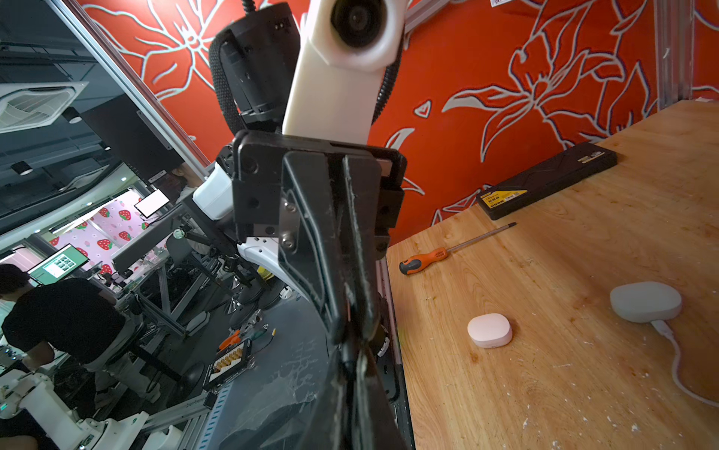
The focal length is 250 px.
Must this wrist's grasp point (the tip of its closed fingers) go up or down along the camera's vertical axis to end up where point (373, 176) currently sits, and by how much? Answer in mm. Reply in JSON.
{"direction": "up", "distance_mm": 71}

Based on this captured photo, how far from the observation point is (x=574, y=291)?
1.240 feet

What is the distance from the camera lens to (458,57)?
552mm

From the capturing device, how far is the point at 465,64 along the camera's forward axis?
558 millimetres

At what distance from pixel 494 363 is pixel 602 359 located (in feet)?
0.397

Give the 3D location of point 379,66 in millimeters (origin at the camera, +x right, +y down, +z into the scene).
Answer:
(13, -67, 119)

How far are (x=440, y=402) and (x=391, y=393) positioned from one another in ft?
0.257

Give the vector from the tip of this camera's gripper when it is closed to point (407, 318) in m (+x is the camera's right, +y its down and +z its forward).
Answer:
(0.111, 0.135, 0.408)

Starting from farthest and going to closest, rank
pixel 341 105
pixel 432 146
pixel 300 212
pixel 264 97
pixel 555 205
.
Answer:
1. pixel 432 146
2. pixel 555 205
3. pixel 264 97
4. pixel 341 105
5. pixel 300 212

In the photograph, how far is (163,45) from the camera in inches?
21.56

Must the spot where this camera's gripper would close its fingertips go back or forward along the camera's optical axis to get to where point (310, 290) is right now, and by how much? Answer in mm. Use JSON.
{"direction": "forward", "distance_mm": 22}

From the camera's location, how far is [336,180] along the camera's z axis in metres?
0.130

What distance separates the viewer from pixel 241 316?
2.784 ft

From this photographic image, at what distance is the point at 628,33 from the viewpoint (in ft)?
1.736

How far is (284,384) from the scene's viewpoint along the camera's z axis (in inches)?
21.48

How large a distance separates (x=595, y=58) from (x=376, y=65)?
727 millimetres

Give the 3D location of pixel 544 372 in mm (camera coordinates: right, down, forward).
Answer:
(252, 186, 327)

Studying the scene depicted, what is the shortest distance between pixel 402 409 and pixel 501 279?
26.9 cm

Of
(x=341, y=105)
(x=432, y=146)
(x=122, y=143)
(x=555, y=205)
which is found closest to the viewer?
(x=341, y=105)

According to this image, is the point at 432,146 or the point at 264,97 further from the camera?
the point at 432,146

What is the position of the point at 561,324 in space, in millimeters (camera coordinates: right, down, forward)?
(297, 139, 355)

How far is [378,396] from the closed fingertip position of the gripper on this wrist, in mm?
25

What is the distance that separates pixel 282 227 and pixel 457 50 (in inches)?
23.72

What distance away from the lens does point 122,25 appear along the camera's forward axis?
0.532 metres

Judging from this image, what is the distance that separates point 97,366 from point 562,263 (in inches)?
106.46

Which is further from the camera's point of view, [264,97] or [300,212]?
[264,97]
